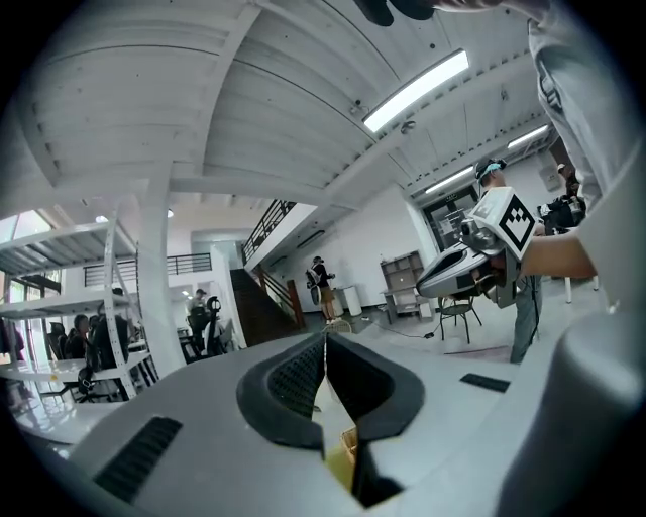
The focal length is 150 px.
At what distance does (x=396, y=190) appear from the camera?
2960 mm

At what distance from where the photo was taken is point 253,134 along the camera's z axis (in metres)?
1.290

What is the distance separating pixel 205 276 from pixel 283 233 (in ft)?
15.257

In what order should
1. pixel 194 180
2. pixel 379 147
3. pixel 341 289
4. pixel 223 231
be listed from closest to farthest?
1. pixel 194 180
2. pixel 379 147
3. pixel 341 289
4. pixel 223 231

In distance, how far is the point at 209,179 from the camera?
4.577 feet

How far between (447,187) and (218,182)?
5306 mm

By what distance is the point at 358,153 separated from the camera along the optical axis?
2039mm

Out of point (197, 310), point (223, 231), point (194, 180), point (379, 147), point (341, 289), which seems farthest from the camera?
point (223, 231)

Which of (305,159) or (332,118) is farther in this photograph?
(305,159)

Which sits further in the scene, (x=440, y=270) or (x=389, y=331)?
(x=389, y=331)

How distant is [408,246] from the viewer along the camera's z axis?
115.58 inches

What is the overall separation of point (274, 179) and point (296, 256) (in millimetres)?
3594

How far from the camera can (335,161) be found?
6.842ft

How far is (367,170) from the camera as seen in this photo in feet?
8.017

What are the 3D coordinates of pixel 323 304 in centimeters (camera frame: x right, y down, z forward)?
(-2.5, 114.9, 368.9)

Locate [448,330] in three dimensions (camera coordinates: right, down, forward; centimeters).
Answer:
(184.7, 107.9, 176.8)

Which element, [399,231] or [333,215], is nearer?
[399,231]

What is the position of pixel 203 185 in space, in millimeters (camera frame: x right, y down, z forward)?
(-1422, -860, 1408)

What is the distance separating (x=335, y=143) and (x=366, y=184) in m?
1.337

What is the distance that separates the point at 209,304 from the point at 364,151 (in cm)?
292.9

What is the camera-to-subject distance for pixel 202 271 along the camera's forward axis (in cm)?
557.5

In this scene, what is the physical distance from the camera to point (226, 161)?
1.470m

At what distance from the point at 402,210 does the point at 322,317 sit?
3.440 metres
